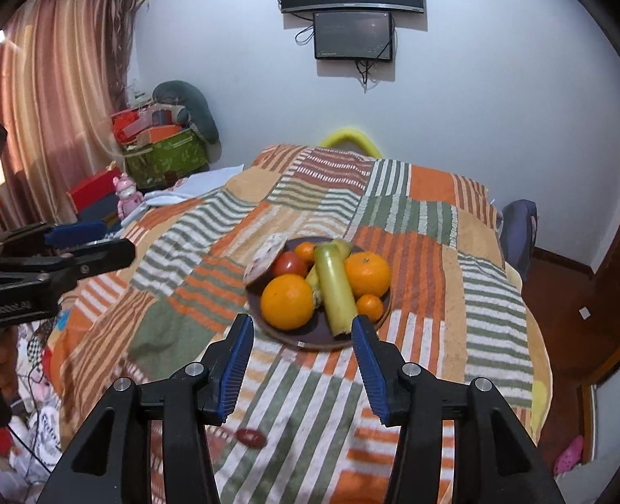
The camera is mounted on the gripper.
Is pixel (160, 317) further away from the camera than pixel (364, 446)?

yes

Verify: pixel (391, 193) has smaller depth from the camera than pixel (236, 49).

yes

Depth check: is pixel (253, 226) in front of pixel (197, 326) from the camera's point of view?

no

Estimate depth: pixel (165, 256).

385 mm

